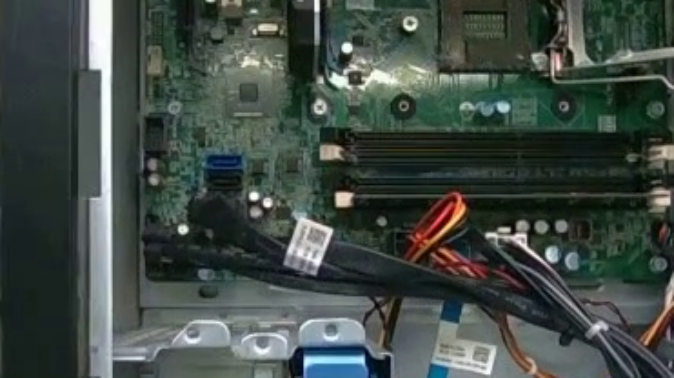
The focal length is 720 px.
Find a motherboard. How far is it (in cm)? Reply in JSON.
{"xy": [369, 48], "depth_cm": 33.5}
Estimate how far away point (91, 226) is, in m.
0.180
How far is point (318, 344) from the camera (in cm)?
19.0
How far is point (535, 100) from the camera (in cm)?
33.5
